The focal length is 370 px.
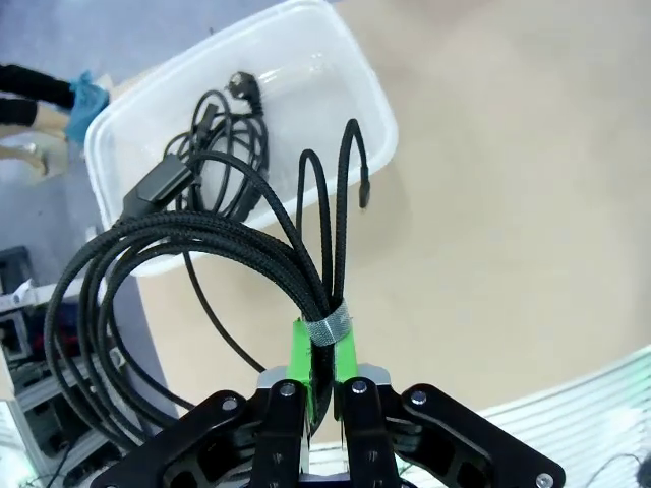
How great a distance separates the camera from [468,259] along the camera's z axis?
17.19 inches

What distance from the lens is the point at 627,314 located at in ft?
1.338

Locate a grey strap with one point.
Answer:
(329,328)

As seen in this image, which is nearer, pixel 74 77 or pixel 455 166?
pixel 455 166

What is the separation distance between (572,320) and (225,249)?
0.487 meters

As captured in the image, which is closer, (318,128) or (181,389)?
(318,128)

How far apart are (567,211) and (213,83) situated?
0.488 meters

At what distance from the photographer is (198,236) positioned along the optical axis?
12.9 centimetres

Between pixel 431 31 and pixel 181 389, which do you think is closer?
pixel 431 31

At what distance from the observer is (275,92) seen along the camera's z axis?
44.2cm

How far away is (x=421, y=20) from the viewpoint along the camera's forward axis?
1.376 ft

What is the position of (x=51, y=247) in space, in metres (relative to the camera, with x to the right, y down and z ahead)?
(-1.406, -0.016, 1.535)

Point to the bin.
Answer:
[351,76]

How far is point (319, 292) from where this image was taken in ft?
0.443

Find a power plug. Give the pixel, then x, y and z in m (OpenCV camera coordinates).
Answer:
(244, 87), at (-0.095, -0.195, 0.405)

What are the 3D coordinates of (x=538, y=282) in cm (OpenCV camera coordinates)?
(28.1, 4.1, 42.6)

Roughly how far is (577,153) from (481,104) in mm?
152

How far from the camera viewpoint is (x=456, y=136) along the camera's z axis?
16.81 inches

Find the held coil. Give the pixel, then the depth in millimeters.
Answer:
(193, 239), 131 millimeters

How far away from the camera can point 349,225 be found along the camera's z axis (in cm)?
45.2

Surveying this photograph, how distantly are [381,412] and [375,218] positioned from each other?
14.47 inches
